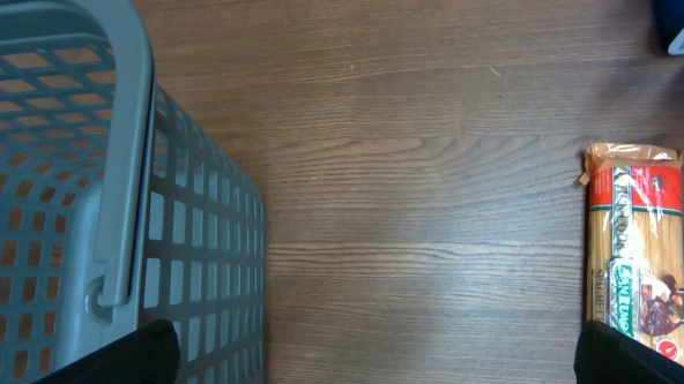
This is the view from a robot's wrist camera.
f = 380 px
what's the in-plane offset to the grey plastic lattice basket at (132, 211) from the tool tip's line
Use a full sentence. For the TCP to aim directly at the grey plastic lattice basket, the required in-plane correction is 10.1 centimetres to the left and 0.1 centimetres up.
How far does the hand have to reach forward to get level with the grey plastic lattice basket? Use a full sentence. The fingertips would draw even with the grey plastic lattice basket after a forward move of 7.1 centimetres.
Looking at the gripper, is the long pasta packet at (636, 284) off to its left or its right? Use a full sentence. To reach the long pasta packet at (636, 284), the hand has to go right.
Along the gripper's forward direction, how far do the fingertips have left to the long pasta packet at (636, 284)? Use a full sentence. To be level with the long pasta packet at (636, 284), the gripper must still advance 21.8 centimetres.
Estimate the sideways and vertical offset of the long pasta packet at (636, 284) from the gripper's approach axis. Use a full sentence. To center the long pasta packet at (636, 284) on the tool axis, the gripper moves 25.4 centimetres to the right and 15.0 centimetres down.
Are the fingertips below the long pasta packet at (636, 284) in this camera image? Yes.
